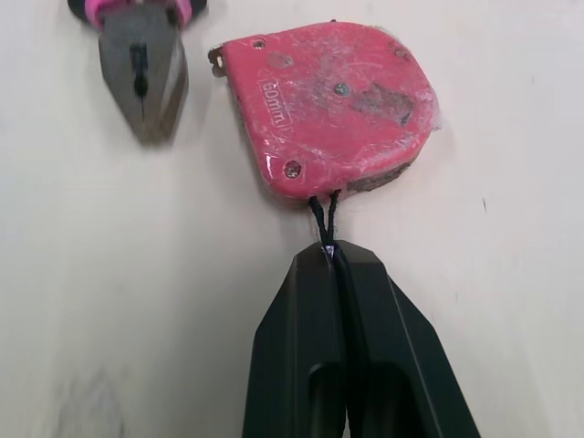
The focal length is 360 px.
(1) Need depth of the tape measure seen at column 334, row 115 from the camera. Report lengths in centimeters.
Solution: Around 10.2 cm.
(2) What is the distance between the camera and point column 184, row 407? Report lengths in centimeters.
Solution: Approximately 8.4 cm.
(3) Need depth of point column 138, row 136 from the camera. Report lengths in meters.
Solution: Looks like 0.112 m.
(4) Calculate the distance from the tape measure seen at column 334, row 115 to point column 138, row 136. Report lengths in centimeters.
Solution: Straight line: 6.2 cm.
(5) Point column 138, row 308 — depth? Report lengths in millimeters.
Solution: 94 mm, roughly.
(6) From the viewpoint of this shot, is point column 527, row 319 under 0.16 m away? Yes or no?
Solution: yes
